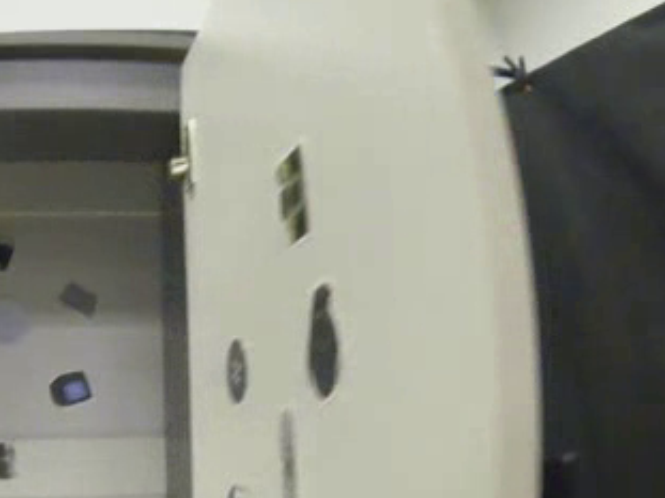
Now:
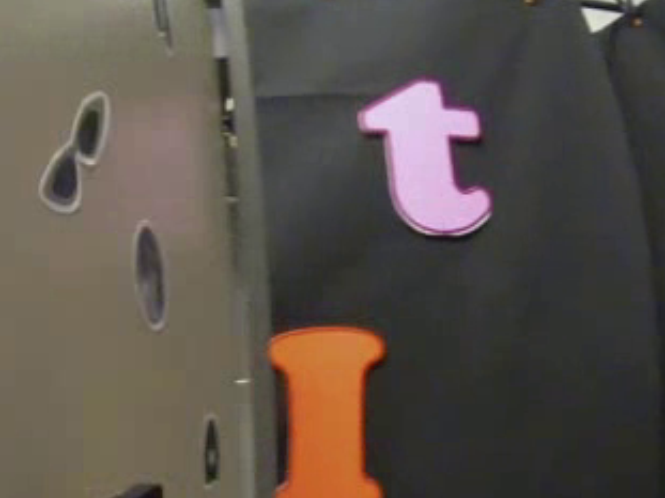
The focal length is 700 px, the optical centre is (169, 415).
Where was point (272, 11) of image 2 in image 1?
hidden
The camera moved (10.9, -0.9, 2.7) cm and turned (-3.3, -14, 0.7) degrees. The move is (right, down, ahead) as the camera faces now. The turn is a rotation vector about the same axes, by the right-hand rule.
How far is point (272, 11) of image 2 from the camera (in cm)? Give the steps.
In image 1: hidden, so can't triangulate
Depth ≈ 90.1 cm
